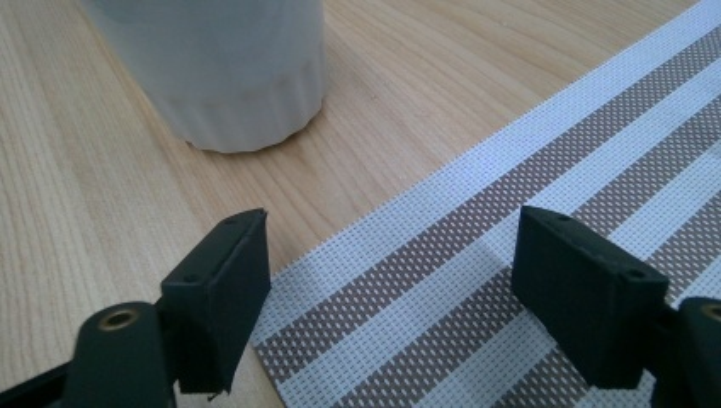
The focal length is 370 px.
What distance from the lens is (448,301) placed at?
10.2 cm

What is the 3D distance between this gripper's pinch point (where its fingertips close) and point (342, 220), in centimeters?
1.5

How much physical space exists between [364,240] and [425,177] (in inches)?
1.21

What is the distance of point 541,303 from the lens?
7.9 cm

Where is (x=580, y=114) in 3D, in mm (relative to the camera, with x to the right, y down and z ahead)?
(83, -33, 137)

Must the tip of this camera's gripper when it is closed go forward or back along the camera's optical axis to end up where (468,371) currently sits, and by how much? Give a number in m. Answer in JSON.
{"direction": "back", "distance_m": 0.019}

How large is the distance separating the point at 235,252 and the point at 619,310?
69 mm

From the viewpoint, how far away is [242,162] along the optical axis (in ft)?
0.417

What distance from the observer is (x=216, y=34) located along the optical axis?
0.087 m

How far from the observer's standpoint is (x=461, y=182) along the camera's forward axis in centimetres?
12.2

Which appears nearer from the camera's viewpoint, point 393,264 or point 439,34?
point 393,264

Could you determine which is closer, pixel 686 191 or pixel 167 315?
pixel 167 315

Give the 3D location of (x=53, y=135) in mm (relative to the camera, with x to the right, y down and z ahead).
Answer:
(-112, -25, 134)

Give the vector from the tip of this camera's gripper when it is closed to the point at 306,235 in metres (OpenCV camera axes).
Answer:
(-0.025, 0.003, 0.001)

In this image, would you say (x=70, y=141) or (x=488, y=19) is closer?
(x=70, y=141)

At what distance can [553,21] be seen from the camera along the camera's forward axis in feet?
0.545

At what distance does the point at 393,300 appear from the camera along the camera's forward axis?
0.103 metres

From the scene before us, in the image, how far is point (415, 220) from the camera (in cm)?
11.5

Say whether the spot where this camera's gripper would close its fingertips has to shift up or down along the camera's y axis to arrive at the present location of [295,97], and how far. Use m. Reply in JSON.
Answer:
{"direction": "up", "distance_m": 0.040}

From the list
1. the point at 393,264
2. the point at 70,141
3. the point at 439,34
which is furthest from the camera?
the point at 439,34

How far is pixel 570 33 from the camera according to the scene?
161mm

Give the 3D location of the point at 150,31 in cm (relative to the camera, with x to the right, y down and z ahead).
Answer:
(-4.8, -4.0, 8.5)

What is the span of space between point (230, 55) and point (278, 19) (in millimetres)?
15

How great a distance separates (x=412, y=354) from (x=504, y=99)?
0.330 ft

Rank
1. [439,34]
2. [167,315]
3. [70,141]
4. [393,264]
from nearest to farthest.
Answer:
[167,315], [393,264], [70,141], [439,34]

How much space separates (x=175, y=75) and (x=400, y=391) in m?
0.099

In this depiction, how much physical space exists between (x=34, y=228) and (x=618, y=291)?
0.507 feet
